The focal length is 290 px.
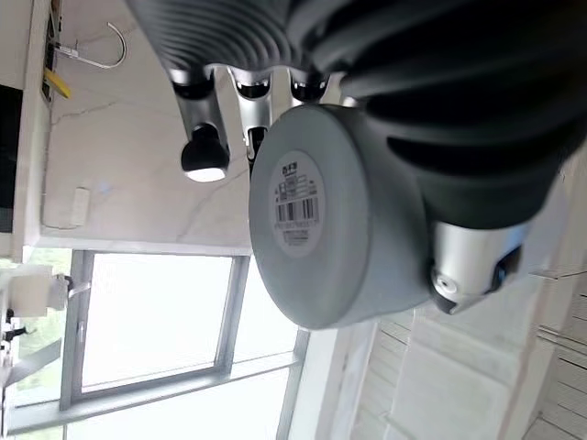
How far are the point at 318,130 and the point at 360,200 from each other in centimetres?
2.7

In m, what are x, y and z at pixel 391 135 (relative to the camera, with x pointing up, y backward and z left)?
(0.022, -0.061, -0.020)

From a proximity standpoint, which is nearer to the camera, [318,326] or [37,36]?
[318,326]

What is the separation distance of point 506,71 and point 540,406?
2643 millimetres

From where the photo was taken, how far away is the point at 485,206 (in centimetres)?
6.2

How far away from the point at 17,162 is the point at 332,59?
54.24 inches

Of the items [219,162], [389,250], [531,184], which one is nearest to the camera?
[531,184]

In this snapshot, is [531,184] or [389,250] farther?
[389,250]

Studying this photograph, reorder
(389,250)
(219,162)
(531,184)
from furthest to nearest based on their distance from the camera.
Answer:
(219,162), (389,250), (531,184)

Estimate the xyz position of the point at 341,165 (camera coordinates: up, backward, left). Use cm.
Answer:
(2.0, -7.9, -1.2)

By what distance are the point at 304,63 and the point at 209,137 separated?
67 mm

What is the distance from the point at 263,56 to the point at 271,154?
35 millimetres

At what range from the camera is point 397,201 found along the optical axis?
2.94 inches

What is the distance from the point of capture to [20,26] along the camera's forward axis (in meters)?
0.957

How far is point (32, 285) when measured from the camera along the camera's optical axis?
3.986 feet

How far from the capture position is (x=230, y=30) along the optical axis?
2.80 inches

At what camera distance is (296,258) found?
0.321ft

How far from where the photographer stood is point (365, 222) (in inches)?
2.91

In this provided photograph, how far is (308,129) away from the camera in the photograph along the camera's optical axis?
0.089 m

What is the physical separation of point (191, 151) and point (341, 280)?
0.310 ft

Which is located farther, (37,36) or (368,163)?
(37,36)

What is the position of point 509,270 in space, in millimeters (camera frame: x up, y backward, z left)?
(-10, -79, -58)

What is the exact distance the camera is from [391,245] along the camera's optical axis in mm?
77
